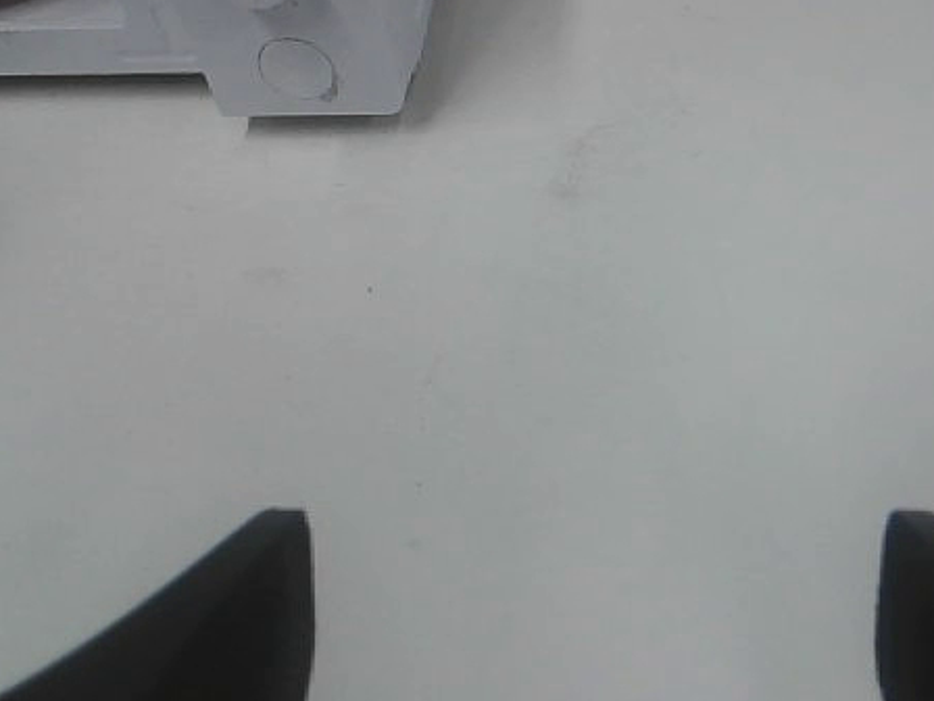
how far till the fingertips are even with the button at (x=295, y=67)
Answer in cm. 40.5
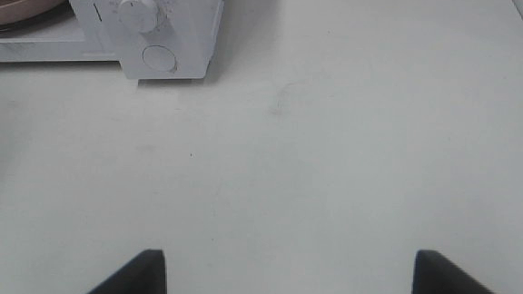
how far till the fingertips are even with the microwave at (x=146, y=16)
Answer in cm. 36.1
